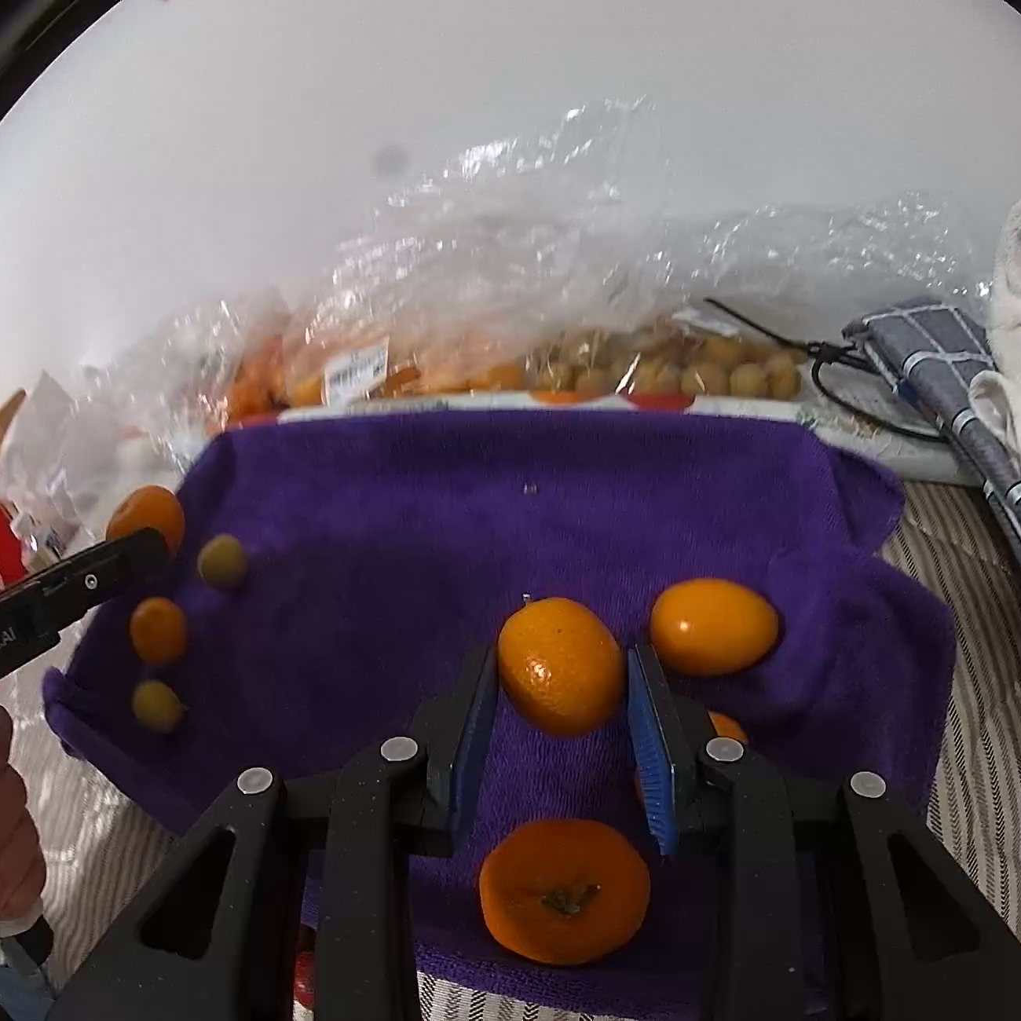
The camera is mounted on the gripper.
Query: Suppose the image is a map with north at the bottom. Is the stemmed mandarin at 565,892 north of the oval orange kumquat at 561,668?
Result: yes
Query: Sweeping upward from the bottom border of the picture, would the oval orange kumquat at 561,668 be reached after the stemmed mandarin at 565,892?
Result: yes
